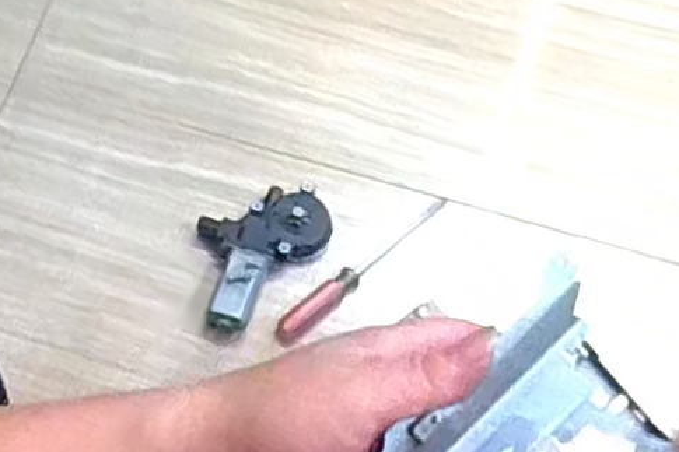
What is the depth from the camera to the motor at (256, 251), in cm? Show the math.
Edge pixels: (323, 201), (204, 321)
True span across the view ≈ 15.5 cm
Span in pixels = √((323 - 204)² + (321 - 201)²) = 169 px
Focal length ≈ 900 px
Depth = focal length × true span / span in pixels = 900 × 15.5 / 169 = 82.5 cm
